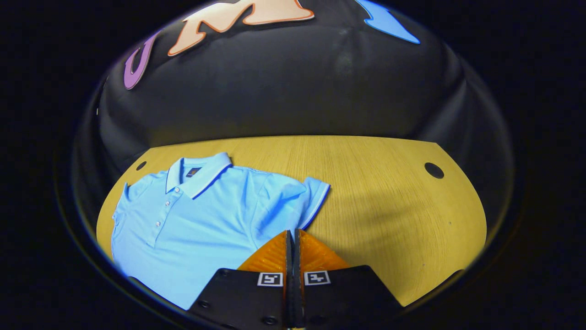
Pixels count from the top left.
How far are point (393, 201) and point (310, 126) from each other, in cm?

25.4

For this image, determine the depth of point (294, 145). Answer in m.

0.310

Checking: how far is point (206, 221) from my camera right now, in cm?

16.9

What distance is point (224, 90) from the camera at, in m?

0.258

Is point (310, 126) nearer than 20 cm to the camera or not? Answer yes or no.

no

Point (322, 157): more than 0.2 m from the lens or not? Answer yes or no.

yes

